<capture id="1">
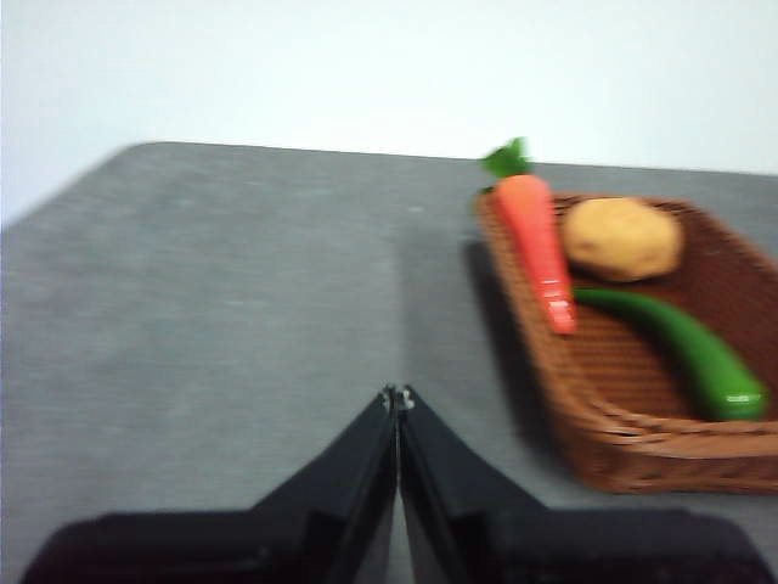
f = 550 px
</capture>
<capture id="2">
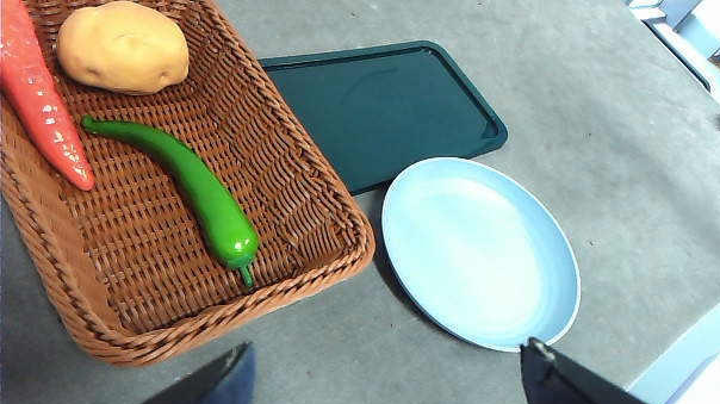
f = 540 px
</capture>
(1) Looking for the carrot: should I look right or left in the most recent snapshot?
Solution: left
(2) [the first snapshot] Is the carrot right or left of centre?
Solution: right
